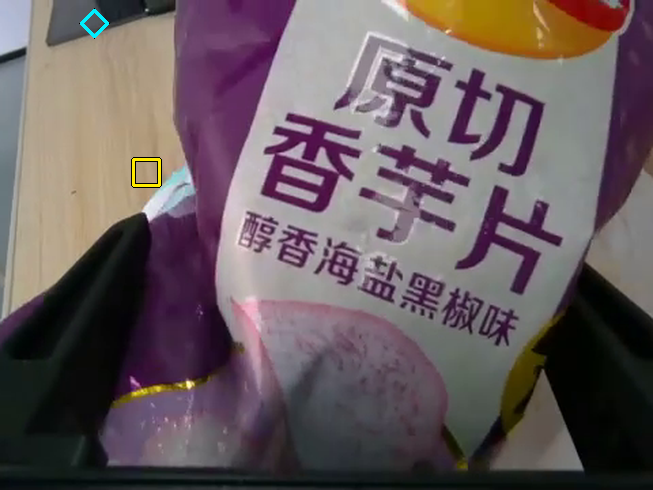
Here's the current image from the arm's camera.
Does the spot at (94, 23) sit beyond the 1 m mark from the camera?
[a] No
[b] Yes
[a] No
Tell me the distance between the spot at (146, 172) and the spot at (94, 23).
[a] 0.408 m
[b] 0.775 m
[a] 0.408 m
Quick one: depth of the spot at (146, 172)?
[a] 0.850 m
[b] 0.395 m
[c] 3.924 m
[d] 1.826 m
[b] 0.395 m
